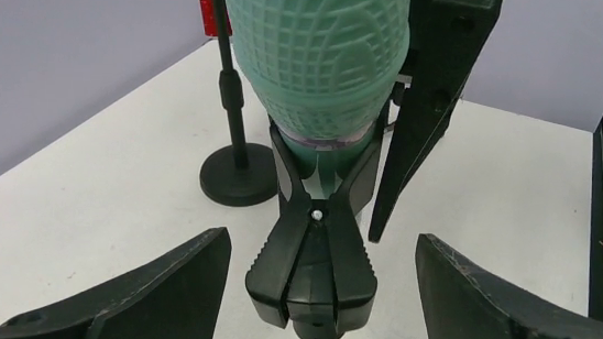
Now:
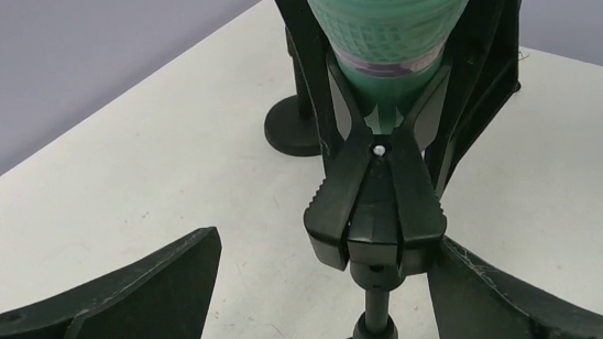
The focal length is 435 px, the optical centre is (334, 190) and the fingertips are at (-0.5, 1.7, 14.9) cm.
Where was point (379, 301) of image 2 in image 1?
out of view
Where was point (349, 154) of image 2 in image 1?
[289, 219]
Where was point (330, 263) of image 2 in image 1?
[271, 321]
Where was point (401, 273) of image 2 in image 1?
[338, 329]
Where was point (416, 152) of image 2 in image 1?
[350, 216]
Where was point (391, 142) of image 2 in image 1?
[328, 207]
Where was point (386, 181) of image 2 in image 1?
[323, 244]
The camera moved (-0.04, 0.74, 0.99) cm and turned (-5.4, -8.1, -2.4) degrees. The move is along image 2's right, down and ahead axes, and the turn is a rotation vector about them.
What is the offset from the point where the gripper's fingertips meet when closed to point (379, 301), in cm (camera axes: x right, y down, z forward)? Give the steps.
In image 1: out of view, so can't triangulate
Estimated depth ≈ 19.7 cm
Right of the camera = (x − centre x) × depth ÷ focal length = (379 − 334) × 19.7 ÷ 435 = 2.0 cm
Down from the camera = (y − centre y) × depth ÷ focal length = (301 − 190) × 19.7 ÷ 435 = 5.0 cm
From the fingertips = (right, down, depth) − fingertips = (2.0, 5.0, 19.7) − (-0.5, 1.7, 14.9) = (2.5, 3.3, 4.8) cm
Between the fingers? no
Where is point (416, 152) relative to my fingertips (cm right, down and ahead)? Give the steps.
In image 1: (350, 216)
Lens distortion: small
Corrected for the turn = (350, 216) rotated by (5.4, 8.1, 2.4) degrees = (412, 177)
Disparity in y = 177 − 152 = 25 px
Pixels from centre = 177 − 190 = -13 px
Depth = (focal length × move down − pixels from centre × move ahead) ÷ disparity = (435 × 0.74 − (-13) × 0.99) ÷ 25 = (321.9 − (-12.87)) ÷ 25 = 334.77 ÷ 25 = 13.4 cm
Right of the camera = (x − centre x) × depth ÷ focal length = (416 − 334) × 13.4 ÷ 435 = 2.5 cm
Down from the camera = (y − centre y) × depth ÷ focal length = (152 − 190) × 13.4 ÷ 435 = -1.2 cm
From the fingertips = (right, down, depth) − fingertips = (2.5, -1.2, 13.4) − (-0.5, 1.7, 14.9) = (3.0, -2.9, -1.5) cm
Between the fingers? no
